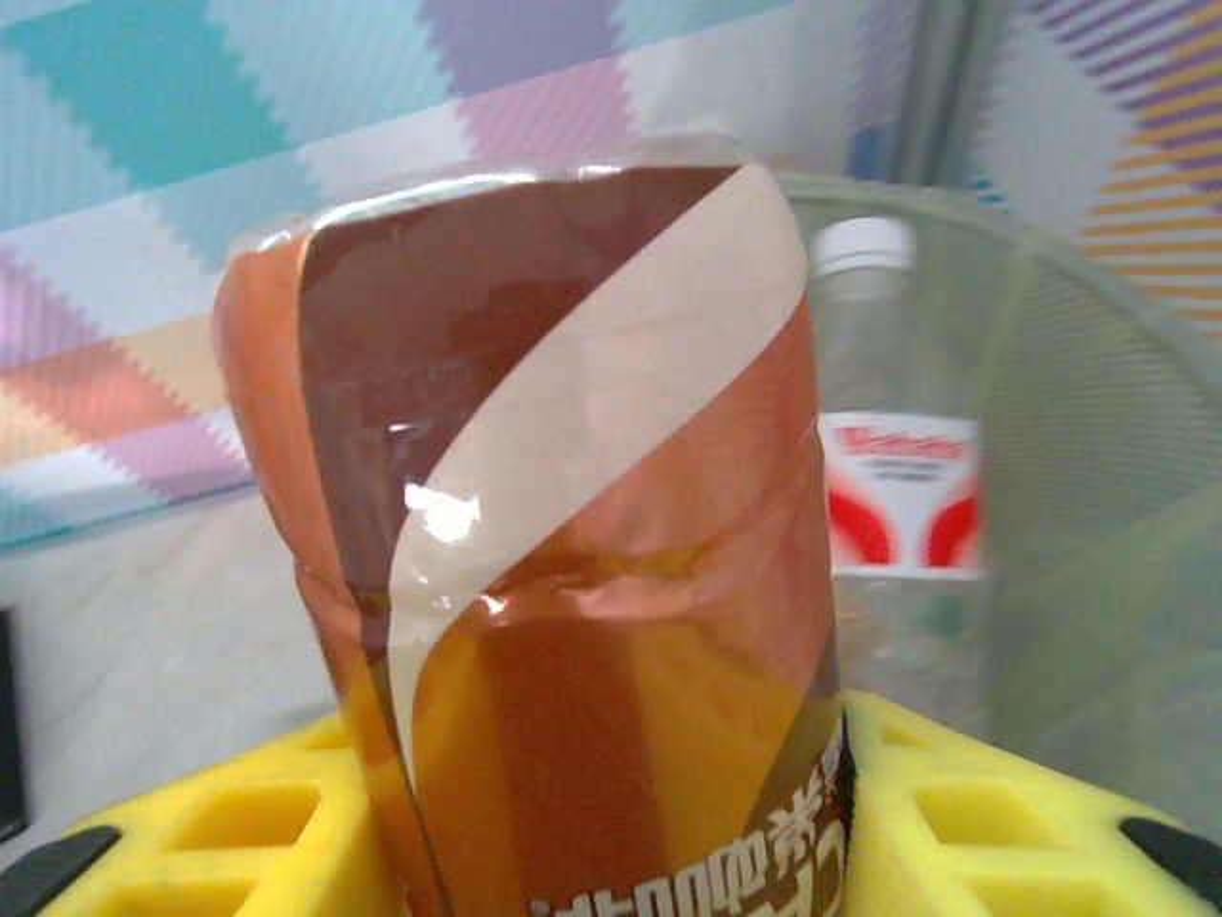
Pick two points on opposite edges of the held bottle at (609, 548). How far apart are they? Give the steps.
Actual span: about 4.8 cm
Opposite edges: (297, 574), (826, 530)
Span in pixels = sqrt((826 - 297)^2 + (574 - 530)^2) = 531 px
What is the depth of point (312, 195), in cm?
41.1
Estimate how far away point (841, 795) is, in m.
0.072
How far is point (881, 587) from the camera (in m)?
0.218
